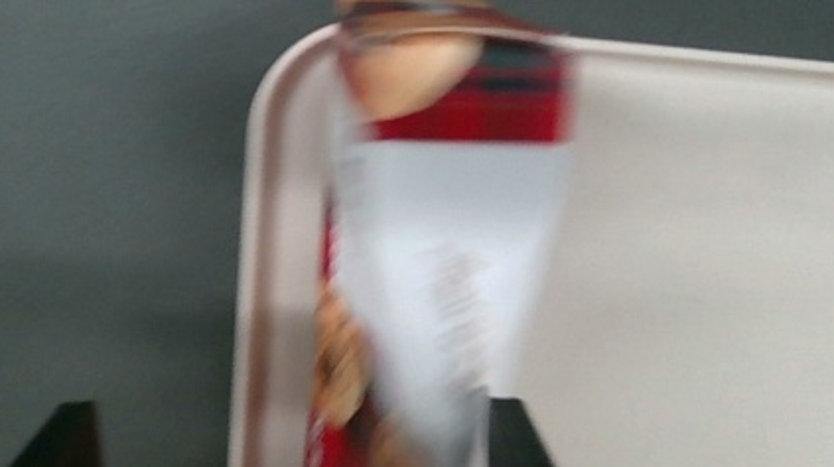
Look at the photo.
Prompt: By how much should the gripper move forward to bring its tips level with the tray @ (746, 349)? In millimeters, please. A rough figure will do. Format: JSON
Response: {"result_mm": 104}

Prompt: How far to the left or right of where the gripper is pointing is the tray? In millimeters, please. A rough figure will do. Format: JSON Positive means right.
Response: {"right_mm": 157}

